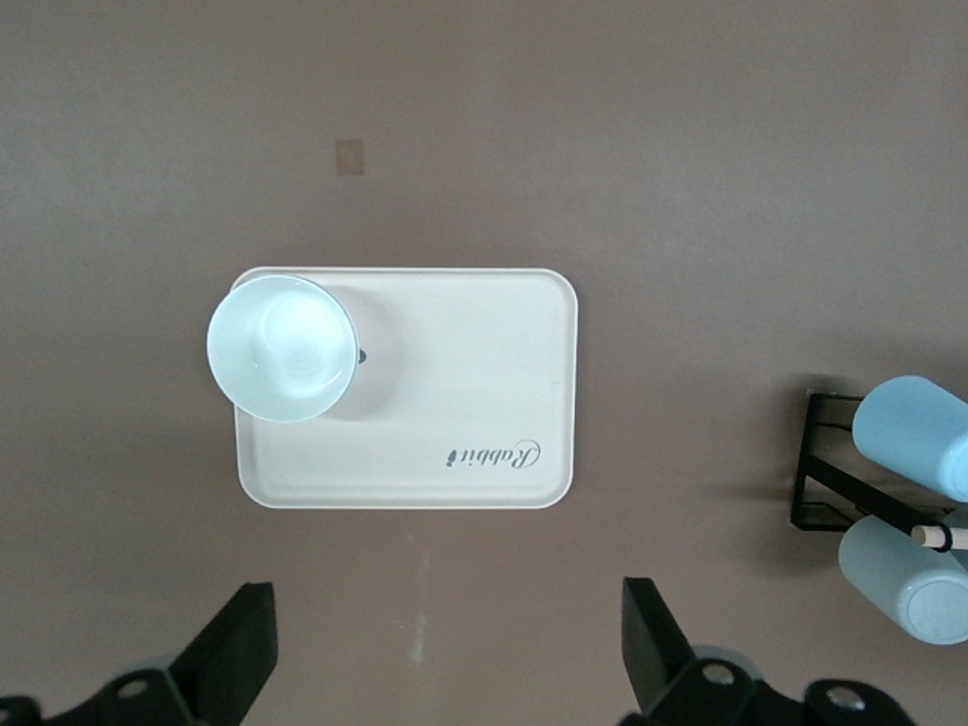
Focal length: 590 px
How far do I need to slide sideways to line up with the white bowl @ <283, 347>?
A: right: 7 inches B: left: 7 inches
B

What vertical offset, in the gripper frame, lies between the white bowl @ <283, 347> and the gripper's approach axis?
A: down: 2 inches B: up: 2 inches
B

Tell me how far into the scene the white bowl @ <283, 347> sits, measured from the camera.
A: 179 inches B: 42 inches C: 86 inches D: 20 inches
D

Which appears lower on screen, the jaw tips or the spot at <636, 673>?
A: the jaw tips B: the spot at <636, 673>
B

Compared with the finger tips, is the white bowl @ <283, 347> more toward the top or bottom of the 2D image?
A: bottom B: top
B

